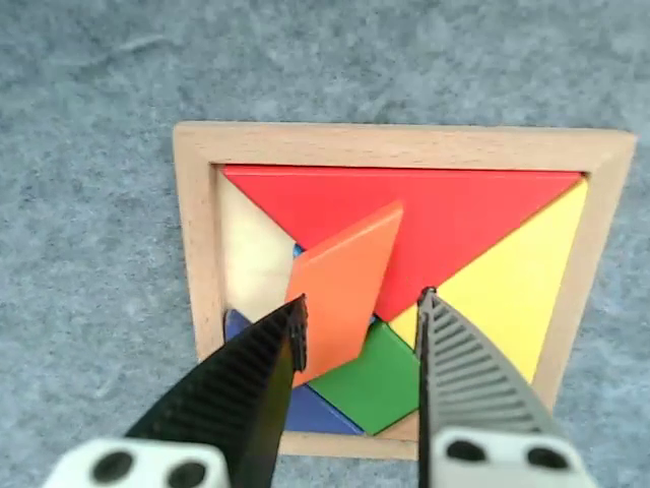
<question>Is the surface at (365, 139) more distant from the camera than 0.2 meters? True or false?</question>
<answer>false</answer>
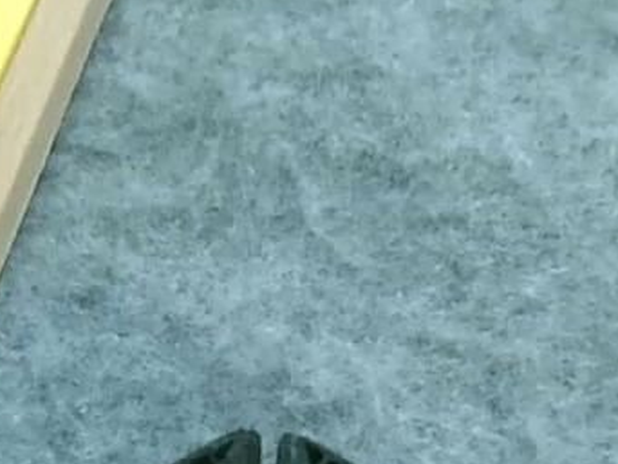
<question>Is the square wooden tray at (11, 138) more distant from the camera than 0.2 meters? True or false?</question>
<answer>false</answer>
